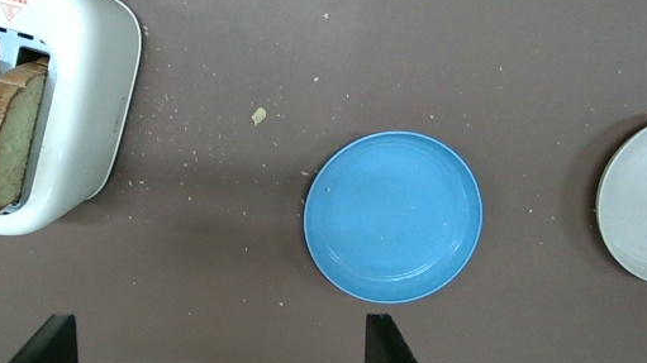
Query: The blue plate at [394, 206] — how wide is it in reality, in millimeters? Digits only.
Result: 195
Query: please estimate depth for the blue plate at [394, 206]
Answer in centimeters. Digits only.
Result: 55.7
